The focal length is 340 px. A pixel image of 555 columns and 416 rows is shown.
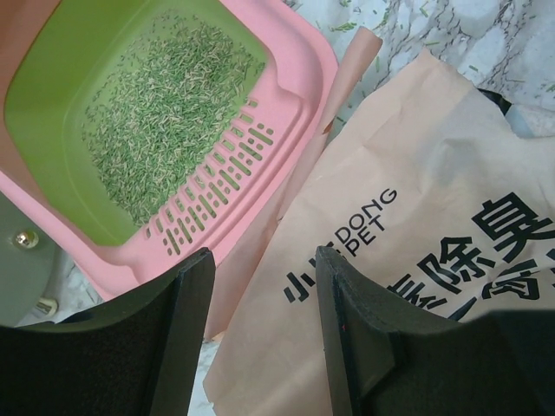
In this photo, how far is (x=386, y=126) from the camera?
150 millimetres

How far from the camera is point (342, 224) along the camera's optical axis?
0.480 ft

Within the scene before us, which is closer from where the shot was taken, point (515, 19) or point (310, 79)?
point (310, 79)

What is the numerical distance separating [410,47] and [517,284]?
0.255 m

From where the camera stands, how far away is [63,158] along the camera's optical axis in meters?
0.407

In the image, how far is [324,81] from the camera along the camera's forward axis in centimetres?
24.2

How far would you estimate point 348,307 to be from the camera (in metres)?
0.086

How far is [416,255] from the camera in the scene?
5.40 inches

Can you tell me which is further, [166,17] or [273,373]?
[166,17]

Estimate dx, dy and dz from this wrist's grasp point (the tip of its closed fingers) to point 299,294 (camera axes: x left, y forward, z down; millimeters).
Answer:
(-16, 5, 19)

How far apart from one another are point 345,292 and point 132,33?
1.540ft

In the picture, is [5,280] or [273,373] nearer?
[273,373]

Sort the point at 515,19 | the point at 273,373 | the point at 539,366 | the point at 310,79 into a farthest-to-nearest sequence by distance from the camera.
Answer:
1. the point at 515,19
2. the point at 310,79
3. the point at 273,373
4. the point at 539,366

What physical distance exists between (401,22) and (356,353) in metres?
0.333

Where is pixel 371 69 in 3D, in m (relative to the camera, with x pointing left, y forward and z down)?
(-0.086, 0.319, -0.135)

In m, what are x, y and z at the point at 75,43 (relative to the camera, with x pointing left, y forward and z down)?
(0.249, 0.407, -0.204)

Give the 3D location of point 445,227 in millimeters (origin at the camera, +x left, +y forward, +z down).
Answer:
(-65, 134, 6)

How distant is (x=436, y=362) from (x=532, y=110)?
12.5 centimetres

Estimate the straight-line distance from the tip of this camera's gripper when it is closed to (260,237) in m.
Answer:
0.030

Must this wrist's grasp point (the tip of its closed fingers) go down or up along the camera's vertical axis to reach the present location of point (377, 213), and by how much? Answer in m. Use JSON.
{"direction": "up", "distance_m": 0.018}

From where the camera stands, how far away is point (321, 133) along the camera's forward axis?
174 millimetres

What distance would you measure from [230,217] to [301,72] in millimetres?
112

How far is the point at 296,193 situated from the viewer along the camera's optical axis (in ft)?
0.547

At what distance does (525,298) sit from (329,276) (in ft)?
0.267

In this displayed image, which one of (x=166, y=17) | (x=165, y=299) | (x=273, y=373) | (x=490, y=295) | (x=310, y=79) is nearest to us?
(x=165, y=299)

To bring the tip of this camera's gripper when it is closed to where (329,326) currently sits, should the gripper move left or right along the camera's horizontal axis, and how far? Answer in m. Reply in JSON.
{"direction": "right", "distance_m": 0.024}

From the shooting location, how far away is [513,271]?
12.8cm
